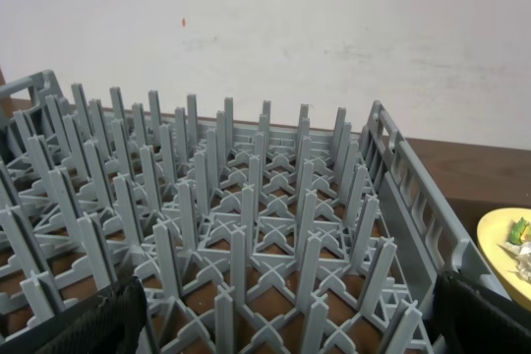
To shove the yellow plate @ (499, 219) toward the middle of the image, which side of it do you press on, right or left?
right
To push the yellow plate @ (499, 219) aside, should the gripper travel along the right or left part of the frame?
right
